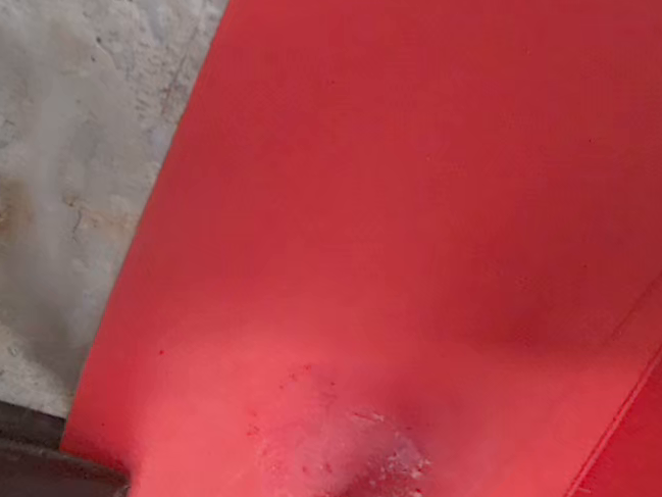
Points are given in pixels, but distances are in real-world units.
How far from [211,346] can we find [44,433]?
0.039 m

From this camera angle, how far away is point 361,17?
0.144 metres

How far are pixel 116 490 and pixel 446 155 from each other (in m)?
0.101

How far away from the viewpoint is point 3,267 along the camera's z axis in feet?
0.539

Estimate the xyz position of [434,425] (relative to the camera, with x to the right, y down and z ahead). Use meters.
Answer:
(0.023, 0.038, 0.151)

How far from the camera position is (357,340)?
5.94 inches

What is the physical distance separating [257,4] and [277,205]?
0.126ft

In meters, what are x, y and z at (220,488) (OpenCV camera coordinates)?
(-0.026, 0.054, 0.159)

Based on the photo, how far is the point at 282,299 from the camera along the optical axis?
15.2cm

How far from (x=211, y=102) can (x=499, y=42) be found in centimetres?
6.1

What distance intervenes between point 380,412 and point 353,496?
20 mm

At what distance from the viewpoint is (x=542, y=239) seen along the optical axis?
0.144m

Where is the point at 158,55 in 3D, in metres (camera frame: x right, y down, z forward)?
(-0.037, -0.038, 0.154)

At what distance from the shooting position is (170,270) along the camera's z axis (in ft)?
0.508

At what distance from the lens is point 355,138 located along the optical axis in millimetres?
147

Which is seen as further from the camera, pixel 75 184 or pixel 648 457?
pixel 75 184

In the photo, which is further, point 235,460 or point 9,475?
point 235,460

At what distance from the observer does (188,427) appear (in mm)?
158

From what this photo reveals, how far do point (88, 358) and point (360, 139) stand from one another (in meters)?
0.077

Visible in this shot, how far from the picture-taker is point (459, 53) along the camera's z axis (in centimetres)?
14.3
